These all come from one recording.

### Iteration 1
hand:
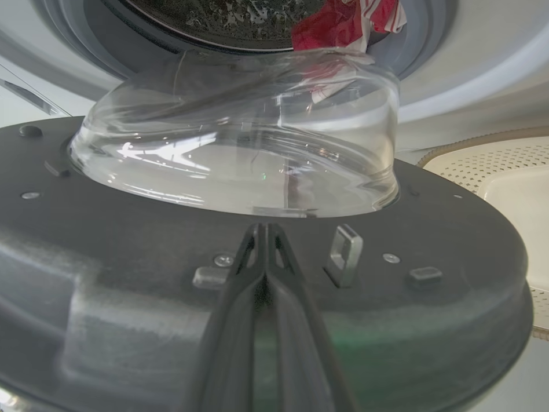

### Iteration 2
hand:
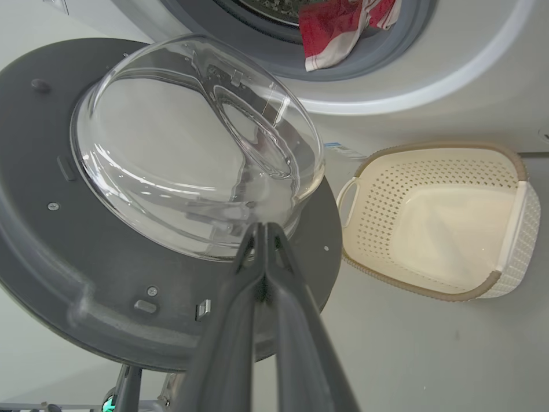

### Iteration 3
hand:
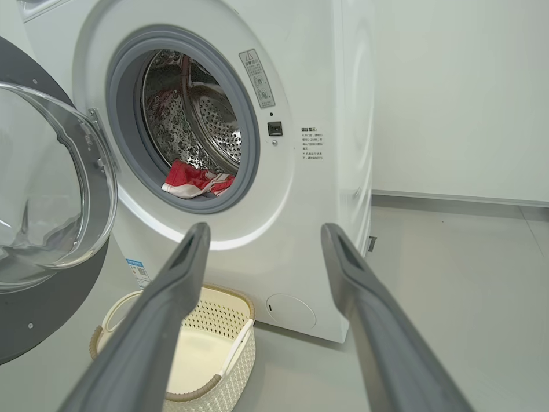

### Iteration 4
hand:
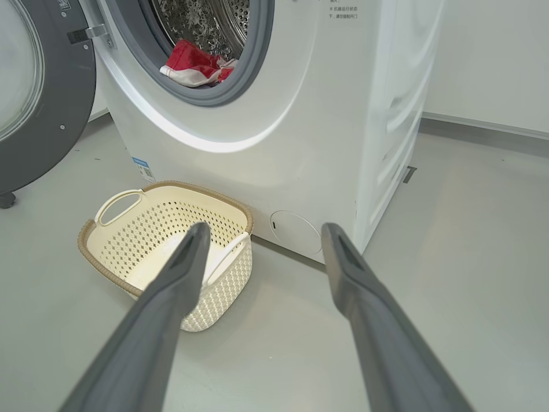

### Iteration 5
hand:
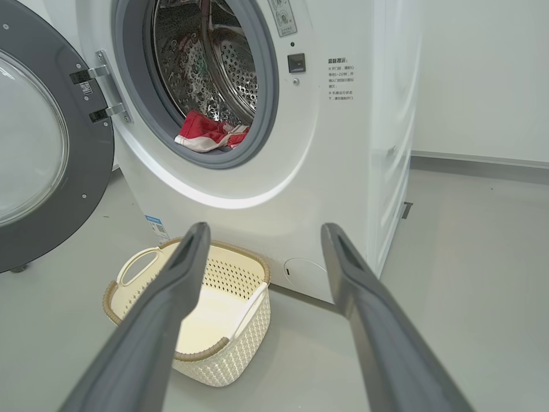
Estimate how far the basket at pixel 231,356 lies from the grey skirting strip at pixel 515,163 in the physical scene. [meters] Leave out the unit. 1.001
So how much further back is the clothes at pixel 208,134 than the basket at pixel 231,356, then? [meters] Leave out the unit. 0.162
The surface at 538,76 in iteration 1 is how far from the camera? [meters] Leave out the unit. 0.255
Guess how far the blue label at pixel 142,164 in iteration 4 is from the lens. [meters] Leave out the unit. 0.723
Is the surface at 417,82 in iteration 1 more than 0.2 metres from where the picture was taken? yes
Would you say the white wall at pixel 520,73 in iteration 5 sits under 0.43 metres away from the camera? no
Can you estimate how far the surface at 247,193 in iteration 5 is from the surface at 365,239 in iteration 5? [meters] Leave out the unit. 0.230
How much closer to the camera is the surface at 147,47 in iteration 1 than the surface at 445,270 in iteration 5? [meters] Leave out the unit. 0.364
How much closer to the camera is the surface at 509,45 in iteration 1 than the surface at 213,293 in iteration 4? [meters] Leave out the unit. 0.206
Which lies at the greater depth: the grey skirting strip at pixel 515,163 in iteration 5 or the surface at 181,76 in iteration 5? grey skirting strip at pixel 515,163 in iteration 5
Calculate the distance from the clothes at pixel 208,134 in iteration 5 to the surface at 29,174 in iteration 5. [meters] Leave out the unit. 0.338
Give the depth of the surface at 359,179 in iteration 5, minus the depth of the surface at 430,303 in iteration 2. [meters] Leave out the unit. -0.149
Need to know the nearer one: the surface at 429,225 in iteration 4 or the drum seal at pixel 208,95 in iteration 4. drum seal at pixel 208,95 in iteration 4
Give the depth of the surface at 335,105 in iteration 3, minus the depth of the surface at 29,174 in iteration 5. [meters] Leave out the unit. -0.075
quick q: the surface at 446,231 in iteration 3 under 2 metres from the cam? yes
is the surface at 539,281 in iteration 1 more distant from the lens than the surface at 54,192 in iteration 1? yes
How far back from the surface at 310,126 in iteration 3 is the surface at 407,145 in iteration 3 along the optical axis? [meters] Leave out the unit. 0.590
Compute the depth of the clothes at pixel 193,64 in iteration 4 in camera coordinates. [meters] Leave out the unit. 0.567
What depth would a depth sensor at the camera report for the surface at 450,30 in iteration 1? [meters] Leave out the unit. 0.240
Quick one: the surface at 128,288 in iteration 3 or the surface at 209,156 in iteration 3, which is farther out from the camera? surface at 128,288 in iteration 3
